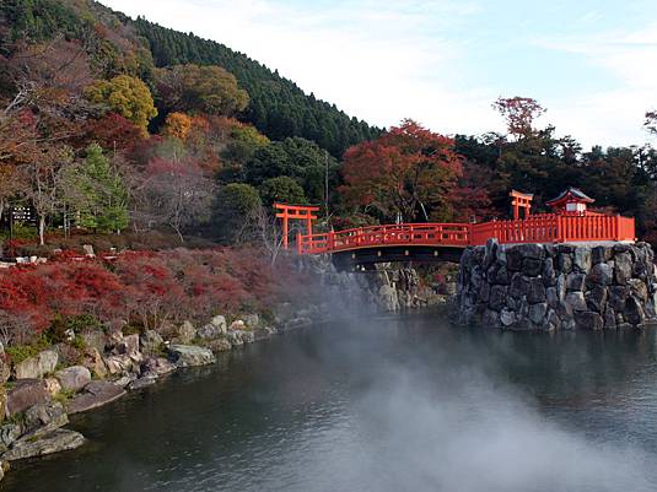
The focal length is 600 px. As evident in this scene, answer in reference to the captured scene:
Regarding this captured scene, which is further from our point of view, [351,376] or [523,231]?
[523,231]

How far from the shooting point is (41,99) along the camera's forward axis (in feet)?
52.9

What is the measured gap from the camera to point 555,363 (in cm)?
1923

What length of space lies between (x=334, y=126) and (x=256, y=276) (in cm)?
3518

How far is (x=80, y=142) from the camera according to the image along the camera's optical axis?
37.9 meters

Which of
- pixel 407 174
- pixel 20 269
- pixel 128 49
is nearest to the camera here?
pixel 20 269

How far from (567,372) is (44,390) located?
47.6 feet

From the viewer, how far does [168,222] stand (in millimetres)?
35763

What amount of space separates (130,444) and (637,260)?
20.2 metres

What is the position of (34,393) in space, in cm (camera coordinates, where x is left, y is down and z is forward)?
(675, 339, 1374)

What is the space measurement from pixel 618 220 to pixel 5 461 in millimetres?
22599

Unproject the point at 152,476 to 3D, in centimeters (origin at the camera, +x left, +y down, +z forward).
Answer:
(333, 437, 1133)

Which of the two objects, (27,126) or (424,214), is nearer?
(27,126)

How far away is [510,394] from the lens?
16.1m

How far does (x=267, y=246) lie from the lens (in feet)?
103

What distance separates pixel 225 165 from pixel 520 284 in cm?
2819

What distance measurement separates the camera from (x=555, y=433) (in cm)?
1296

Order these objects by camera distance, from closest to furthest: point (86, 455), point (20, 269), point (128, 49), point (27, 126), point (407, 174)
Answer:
1. point (86, 455)
2. point (20, 269)
3. point (27, 126)
4. point (407, 174)
5. point (128, 49)

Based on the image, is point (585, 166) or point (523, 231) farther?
point (585, 166)

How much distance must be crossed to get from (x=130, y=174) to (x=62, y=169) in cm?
725

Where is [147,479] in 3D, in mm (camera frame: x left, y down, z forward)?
(3391, 4381, 11225)

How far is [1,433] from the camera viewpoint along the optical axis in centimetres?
1246

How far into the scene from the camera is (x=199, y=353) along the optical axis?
65.9 feet
